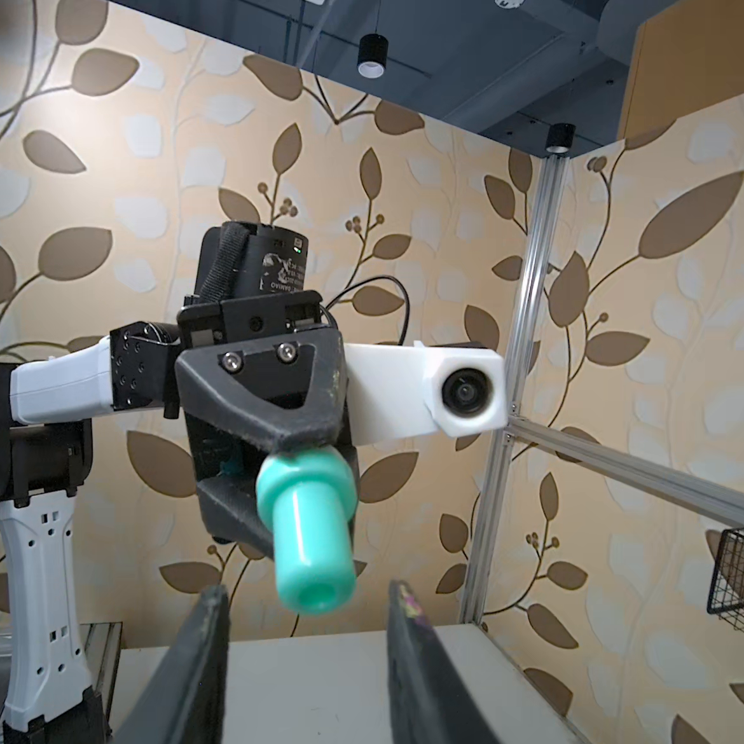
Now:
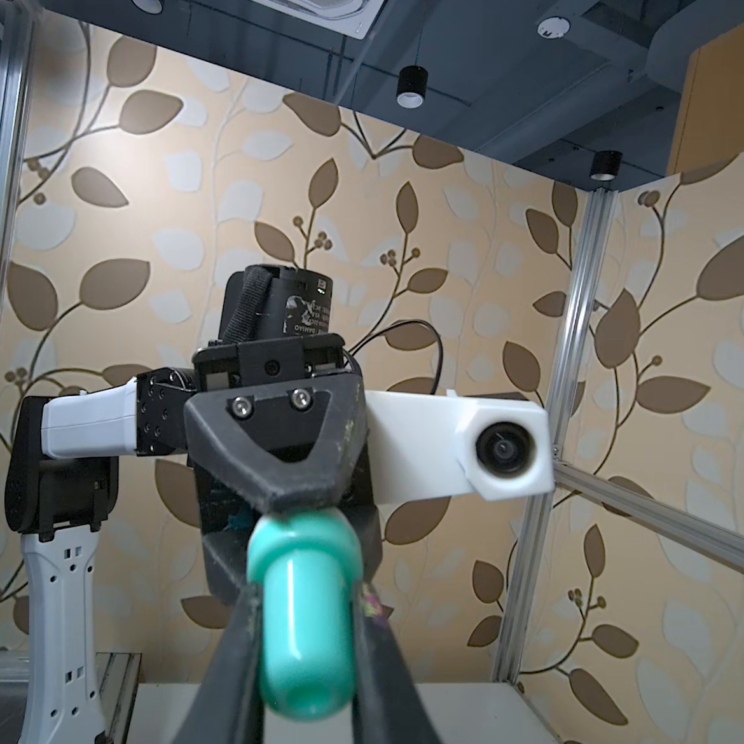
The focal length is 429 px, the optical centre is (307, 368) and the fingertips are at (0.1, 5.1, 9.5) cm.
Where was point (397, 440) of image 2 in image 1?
[371, 389]
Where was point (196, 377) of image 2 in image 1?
[178, 333]
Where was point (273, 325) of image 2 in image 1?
[249, 282]
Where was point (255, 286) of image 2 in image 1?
[232, 242]
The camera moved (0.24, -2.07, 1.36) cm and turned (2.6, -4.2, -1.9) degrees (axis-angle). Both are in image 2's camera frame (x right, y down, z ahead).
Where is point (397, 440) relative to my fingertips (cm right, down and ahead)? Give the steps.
Same point in image 1: (371, 389)
Lens distortion: small, but non-square pixels can throw off triangulation
Depth: about 19.6 cm
Right of the camera: about 4.1 cm
Down from the camera: about 3.1 cm
From the fingertips = (right, down, depth) - fingertips = (4.1, 3.1, 19.6) - (0.1, 5.1, 9.5) = (4.0, -2.0, 10.1) cm
Would closing now pinch that exact spot? no
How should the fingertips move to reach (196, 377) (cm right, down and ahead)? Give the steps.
Same point in image 1: (178, 333)
Lens distortion: small, but non-square pixels can throw off triangulation
Depth: about 19.5 cm
Right of the camera = (x - centre x) * depth / focal length = (196 - 307) * 19.5 / 429 = -5.0 cm
Down from the camera = (y - centre y) * depth / focal length = (377 - 368) * 19.5 / 429 = 0.4 cm
From the fingertips = (right, down, depth) - fingertips = (-5.0, 0.4, 19.5) - (0.1, 5.1, 9.5) = (-5.1, -4.7, 10.0) cm
Would closing now pinch that exact spot? no
